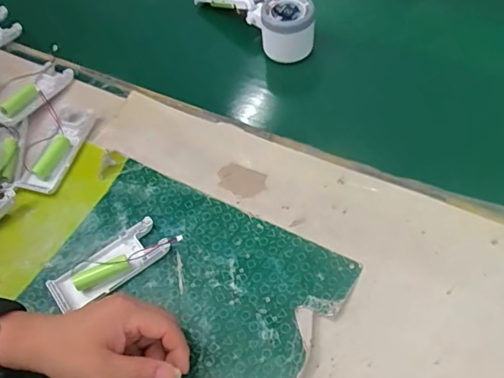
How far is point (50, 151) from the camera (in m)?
0.488
